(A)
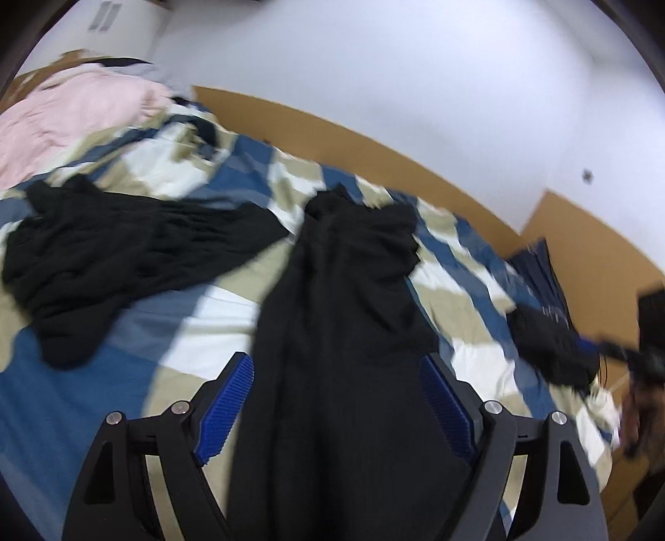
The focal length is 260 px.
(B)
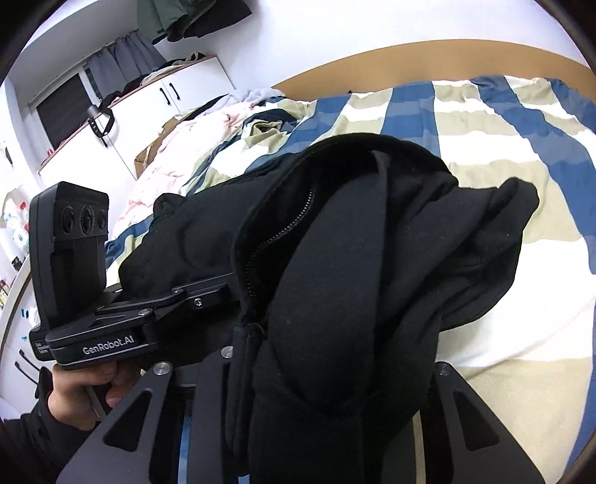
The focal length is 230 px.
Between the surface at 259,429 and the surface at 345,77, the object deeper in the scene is the surface at 345,77.
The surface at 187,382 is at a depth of 0.064m.
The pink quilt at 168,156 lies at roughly 0.763m from the camera.
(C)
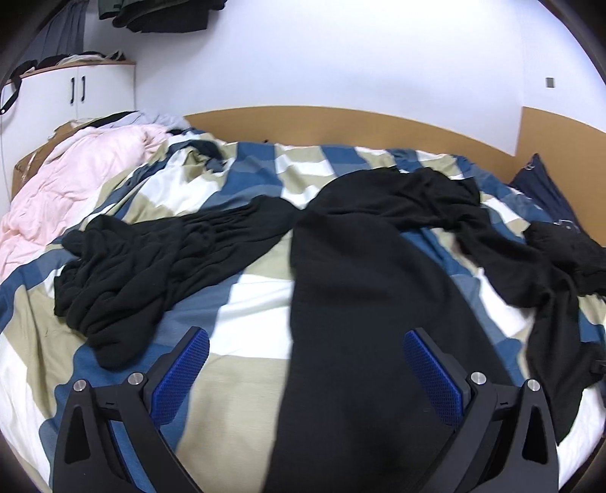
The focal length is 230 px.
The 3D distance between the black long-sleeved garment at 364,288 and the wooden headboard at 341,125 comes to 0.927m.
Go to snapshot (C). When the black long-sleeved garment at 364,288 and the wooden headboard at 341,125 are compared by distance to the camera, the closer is the black long-sleeved garment.
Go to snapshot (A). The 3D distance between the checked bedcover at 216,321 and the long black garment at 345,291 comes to 0.172m.
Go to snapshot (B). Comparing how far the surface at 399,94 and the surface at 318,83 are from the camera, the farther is the surface at 318,83.
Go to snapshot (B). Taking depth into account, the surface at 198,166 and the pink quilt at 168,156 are 0.228m apart.
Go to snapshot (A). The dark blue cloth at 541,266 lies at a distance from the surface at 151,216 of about 1.387m.
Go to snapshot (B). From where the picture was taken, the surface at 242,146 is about 0.618m away.
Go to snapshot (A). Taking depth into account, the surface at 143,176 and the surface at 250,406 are 0.409m apart.
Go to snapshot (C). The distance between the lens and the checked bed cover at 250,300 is 0.245m.
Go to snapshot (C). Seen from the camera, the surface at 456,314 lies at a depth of 0.227m.
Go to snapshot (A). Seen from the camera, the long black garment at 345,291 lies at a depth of 0.337m.
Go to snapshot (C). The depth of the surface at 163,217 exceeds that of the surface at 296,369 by 0.186m.
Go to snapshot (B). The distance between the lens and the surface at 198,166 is 0.684m.
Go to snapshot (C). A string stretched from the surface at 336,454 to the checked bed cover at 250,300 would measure 0.175m.
